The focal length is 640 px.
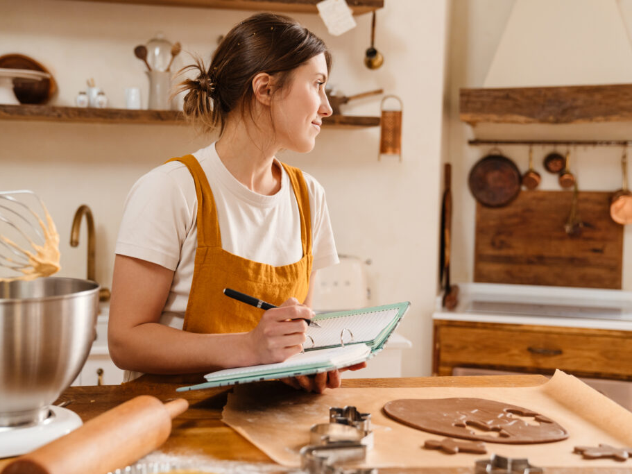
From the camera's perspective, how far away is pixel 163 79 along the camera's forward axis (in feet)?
8.14

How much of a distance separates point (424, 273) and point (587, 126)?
1.08 m

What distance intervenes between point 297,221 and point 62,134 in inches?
61.0

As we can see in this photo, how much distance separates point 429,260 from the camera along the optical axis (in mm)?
2779

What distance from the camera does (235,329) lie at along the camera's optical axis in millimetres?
1281

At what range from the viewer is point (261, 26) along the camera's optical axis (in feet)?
4.34

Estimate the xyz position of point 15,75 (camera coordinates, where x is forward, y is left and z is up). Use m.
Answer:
(2.31, 1.09, 0.58)

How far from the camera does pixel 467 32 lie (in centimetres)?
316

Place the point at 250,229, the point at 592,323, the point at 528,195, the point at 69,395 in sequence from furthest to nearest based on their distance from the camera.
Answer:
the point at 528,195 > the point at 592,323 > the point at 250,229 > the point at 69,395

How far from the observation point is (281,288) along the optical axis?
1341 millimetres

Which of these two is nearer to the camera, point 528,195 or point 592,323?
point 592,323

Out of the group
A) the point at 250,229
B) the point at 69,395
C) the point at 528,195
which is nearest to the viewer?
the point at 69,395

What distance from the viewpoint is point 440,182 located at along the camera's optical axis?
2.89 meters

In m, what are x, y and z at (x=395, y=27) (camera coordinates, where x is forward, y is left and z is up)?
(2.71, -0.34, 0.88)

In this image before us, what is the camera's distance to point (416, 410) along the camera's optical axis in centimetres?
96

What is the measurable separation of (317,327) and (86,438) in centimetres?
56

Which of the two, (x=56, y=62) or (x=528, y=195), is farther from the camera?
(x=528, y=195)

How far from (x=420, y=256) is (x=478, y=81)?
0.99 metres

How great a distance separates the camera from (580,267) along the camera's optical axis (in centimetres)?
305

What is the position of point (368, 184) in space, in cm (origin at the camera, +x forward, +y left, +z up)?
(274, -22, 22)

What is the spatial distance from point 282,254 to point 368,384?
1.26 ft

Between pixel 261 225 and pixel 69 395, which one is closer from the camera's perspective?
pixel 69 395

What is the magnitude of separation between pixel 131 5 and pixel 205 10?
30cm
